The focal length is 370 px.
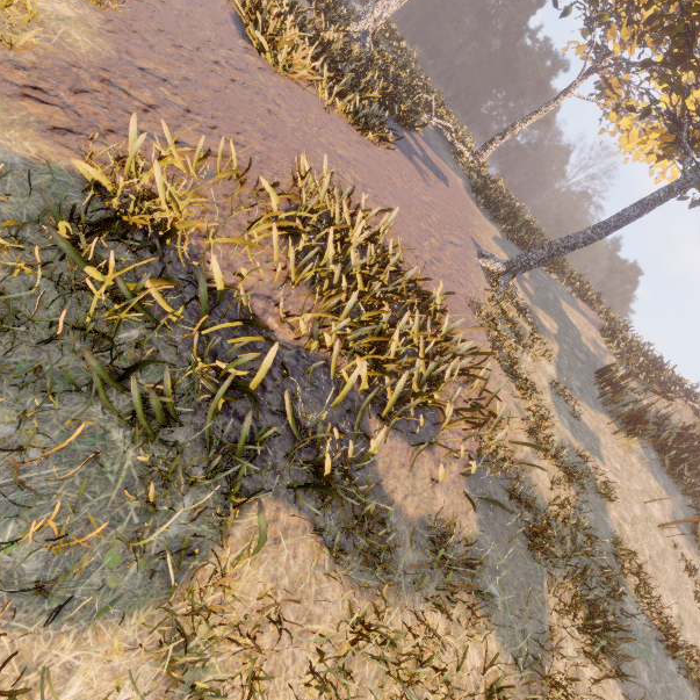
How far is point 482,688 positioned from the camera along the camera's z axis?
14.1 feet

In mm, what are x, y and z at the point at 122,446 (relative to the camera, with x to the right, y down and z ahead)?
(-1919, 811, 3148)

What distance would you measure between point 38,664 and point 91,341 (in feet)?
7.63

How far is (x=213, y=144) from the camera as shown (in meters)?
6.50

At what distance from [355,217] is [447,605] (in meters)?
7.70

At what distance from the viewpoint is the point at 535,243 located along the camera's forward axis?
24.0m

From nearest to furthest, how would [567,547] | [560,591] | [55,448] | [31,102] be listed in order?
1. [55,448]
2. [31,102]
3. [560,591]
4. [567,547]

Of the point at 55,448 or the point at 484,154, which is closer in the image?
the point at 55,448

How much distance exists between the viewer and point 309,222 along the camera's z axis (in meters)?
7.25

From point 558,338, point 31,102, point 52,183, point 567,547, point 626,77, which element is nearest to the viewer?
point 52,183

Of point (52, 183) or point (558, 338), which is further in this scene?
point (558, 338)

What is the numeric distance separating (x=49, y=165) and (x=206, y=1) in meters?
9.67

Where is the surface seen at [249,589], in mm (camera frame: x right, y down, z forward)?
(-872, 2066, 3239)

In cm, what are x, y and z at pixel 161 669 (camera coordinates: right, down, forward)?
(-131, 222, 261)

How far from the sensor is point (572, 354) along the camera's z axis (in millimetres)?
15751

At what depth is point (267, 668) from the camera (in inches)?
119

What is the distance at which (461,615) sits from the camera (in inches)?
184

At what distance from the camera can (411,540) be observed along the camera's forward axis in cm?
468

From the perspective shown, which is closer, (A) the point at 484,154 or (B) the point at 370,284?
(B) the point at 370,284

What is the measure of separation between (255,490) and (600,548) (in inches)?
302

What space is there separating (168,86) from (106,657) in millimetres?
8280

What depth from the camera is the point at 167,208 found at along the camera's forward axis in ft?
15.0

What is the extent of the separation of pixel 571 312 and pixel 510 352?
1247 cm
